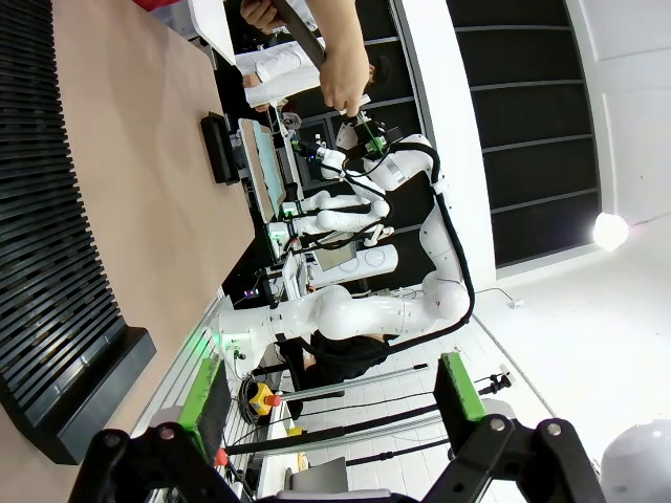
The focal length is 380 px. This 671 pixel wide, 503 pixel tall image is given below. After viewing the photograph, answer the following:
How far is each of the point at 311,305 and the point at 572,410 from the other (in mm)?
3059

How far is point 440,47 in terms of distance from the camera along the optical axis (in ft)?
13.886

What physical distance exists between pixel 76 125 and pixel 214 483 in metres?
0.425

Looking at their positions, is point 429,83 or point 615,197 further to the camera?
point 615,197

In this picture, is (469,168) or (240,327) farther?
(469,168)

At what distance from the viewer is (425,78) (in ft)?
14.277

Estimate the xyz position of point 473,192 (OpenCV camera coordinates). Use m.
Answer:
(1.866, -0.876, 4.853)

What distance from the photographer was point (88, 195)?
1.183 ft

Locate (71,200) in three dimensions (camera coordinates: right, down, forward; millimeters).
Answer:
(-249, -54, 297)

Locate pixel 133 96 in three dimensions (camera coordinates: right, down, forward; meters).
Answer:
(-0.315, -0.251, 0.500)

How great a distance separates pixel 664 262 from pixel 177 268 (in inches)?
241.43

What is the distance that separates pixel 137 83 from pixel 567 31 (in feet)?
20.656

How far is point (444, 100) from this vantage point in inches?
175.27

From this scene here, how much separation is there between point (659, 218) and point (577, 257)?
1592 mm

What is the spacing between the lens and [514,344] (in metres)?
3.931

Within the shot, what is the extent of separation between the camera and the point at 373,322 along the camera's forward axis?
3.411 ft

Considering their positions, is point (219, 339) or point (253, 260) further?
point (253, 260)

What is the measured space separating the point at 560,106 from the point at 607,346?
11.651ft

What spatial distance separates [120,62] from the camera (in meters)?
0.457

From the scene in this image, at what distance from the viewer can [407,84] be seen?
4.653 metres

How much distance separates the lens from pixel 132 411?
1.147 feet

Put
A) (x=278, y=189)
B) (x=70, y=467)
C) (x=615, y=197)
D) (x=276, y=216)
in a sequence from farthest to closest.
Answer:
(x=615, y=197)
(x=278, y=189)
(x=276, y=216)
(x=70, y=467)

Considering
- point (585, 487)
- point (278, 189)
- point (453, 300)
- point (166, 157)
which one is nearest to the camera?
point (585, 487)
